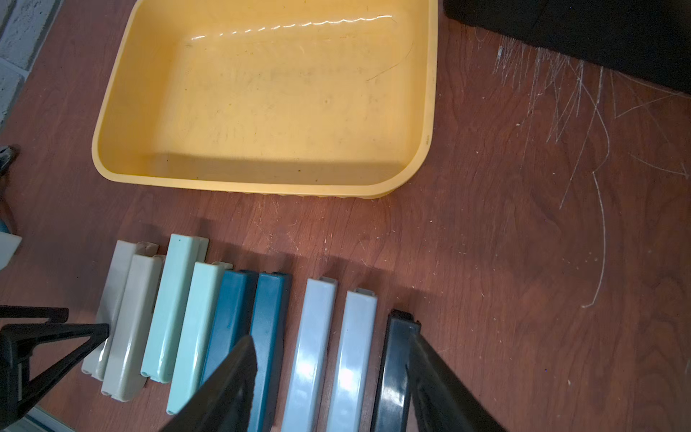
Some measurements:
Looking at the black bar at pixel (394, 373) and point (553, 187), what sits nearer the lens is the black bar at pixel (394, 373).
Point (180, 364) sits 23.6 cm from the camera.
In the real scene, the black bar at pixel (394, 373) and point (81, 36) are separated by 66.2 cm, point to point.
